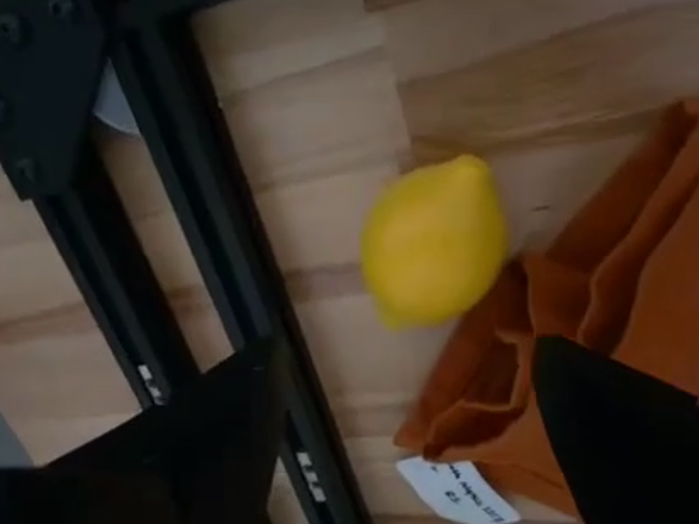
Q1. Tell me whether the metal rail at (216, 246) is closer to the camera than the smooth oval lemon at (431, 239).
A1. no

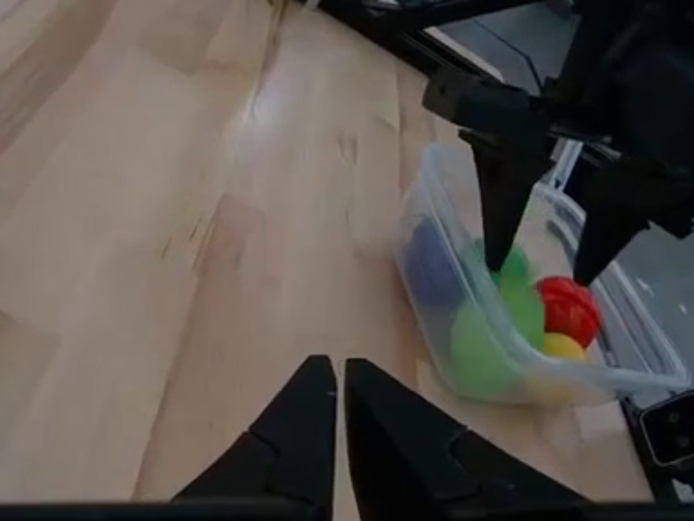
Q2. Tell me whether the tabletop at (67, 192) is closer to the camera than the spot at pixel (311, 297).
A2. yes

